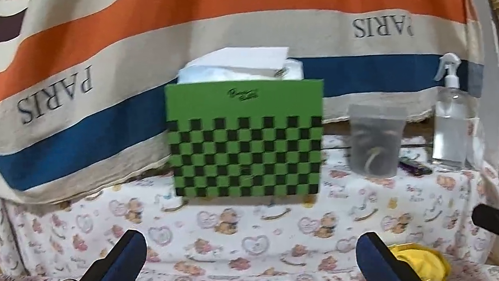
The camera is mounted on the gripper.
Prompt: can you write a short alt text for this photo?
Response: a few household items sit on a patterned cloth in front of a striped fabric printed with the word paris.

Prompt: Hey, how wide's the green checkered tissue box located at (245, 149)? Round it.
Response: 0.17 meters.

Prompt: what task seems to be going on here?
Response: not clear, maybe about to pick something up

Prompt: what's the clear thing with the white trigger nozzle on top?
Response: a spray bottle

